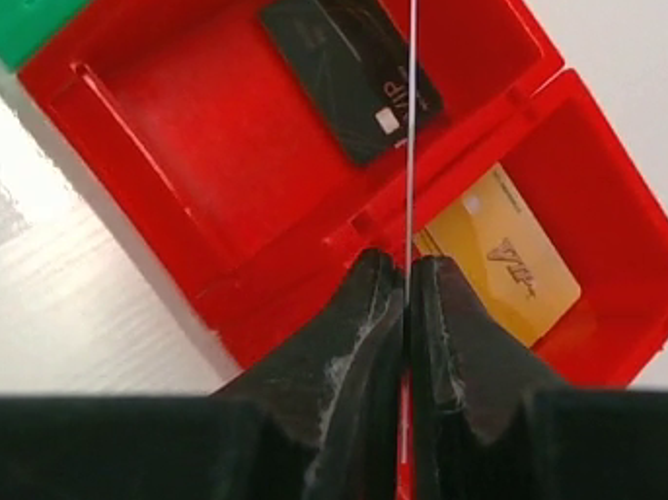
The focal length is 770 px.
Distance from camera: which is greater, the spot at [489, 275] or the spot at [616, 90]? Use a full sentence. Of the spot at [489, 275] and the spot at [616, 90], the camera is farther from the spot at [616, 90].
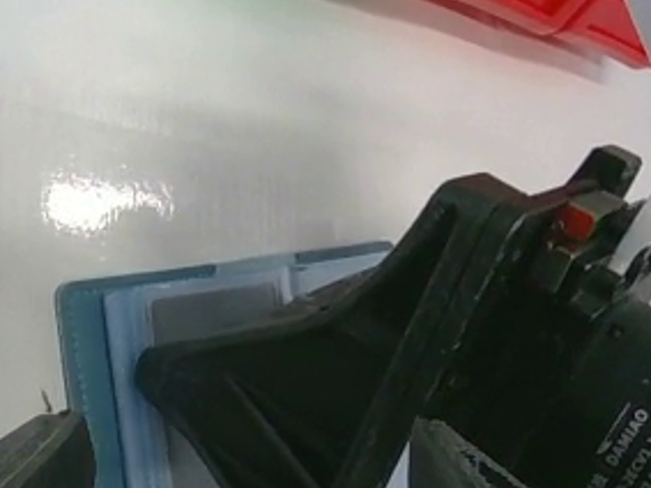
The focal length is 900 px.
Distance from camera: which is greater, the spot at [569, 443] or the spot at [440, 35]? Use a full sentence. Of the spot at [569, 443] and the spot at [440, 35], the camera is farther from the spot at [440, 35].
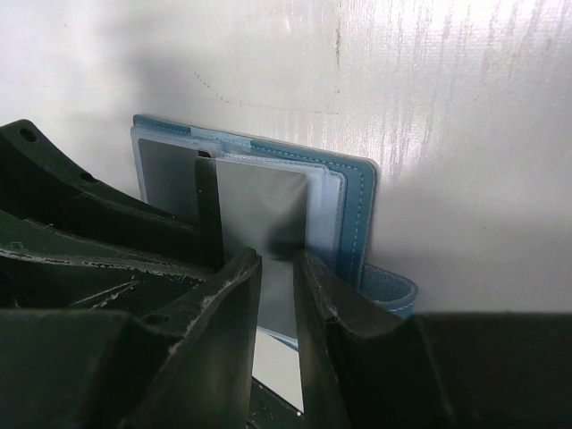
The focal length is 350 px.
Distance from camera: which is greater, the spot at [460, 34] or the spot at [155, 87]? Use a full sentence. Of the spot at [460, 34] and the spot at [155, 87], the camera is farther from the spot at [155, 87].
